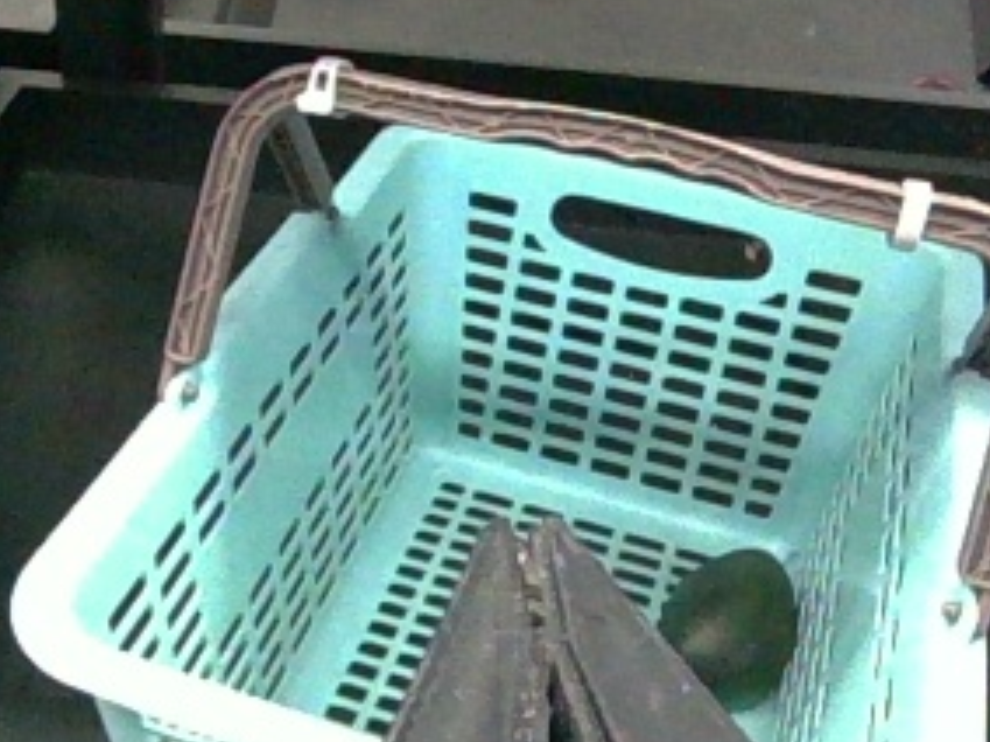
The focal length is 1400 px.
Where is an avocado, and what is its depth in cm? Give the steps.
Position in the image: (736, 621)
Edges: (690, 572), (784, 666)
Size in the image = √((784 - 690)² + (666 - 572)²) = 133 px
True size ≈ 5.7 cm
Distance = focal length × true size / size in the image = 1400 × 5.7 / 133 = 60.0 cm
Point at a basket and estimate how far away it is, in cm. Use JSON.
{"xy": [648, 320], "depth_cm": 69.7}
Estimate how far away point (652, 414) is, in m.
0.72
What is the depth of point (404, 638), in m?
0.66
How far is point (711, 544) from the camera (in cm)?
72.5
